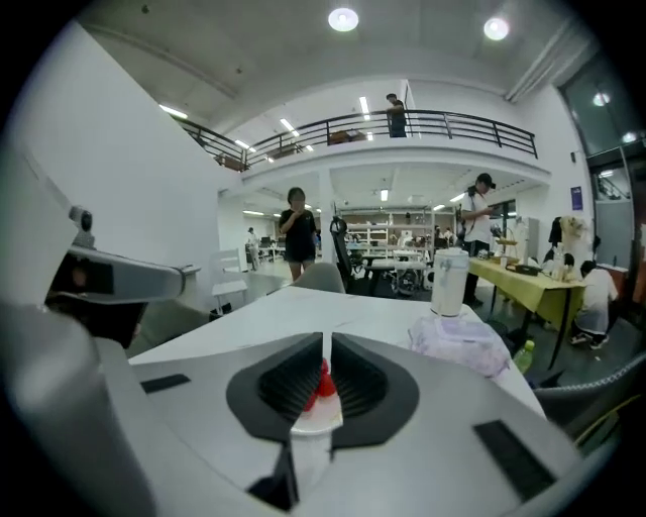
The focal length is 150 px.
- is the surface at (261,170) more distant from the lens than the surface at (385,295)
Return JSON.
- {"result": true}
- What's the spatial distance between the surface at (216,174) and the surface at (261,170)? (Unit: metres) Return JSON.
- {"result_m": 1.94}
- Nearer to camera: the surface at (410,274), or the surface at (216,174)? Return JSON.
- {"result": "surface at (216,174)"}
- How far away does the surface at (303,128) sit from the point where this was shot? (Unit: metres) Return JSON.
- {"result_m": 3.03}
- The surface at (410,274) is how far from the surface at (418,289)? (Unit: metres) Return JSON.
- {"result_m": 0.31}
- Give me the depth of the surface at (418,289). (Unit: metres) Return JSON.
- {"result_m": 2.43}
